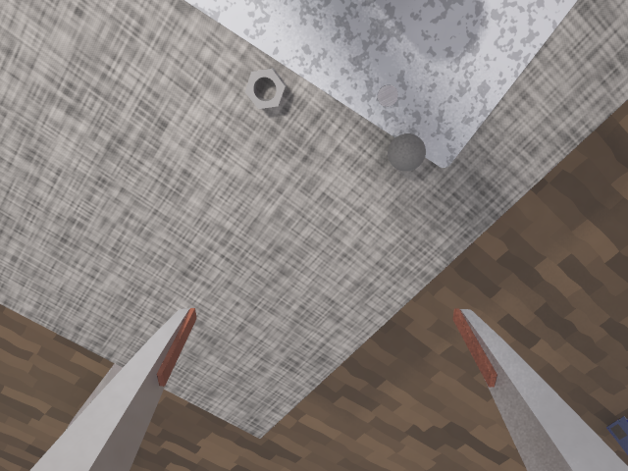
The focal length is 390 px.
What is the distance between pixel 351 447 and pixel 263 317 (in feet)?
4.61

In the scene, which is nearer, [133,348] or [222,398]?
[133,348]

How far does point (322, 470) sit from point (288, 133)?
5.798 feet

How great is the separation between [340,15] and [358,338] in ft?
1.41

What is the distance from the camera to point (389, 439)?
1.67 m

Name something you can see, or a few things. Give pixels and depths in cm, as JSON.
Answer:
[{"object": "nut", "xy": [255, 95], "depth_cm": 42.2}, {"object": "ball", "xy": [406, 152], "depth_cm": 42.5}, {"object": "coin", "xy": [388, 95], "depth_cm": 43.8}]

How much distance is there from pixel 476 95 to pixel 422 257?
0.698ft

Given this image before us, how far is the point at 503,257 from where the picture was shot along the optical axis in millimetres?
1292

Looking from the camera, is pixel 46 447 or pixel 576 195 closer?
pixel 576 195

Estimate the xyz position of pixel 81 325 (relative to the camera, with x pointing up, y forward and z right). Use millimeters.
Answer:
(-135, 581, -348)

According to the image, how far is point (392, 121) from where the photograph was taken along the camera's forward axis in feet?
1.48

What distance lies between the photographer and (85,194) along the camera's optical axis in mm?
493

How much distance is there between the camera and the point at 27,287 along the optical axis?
55.2cm

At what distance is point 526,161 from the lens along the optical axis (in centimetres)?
47.3

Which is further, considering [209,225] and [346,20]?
[209,225]

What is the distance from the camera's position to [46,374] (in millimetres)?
1518

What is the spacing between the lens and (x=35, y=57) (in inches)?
16.74

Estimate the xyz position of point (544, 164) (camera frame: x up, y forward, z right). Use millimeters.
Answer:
(87, 475, 282)
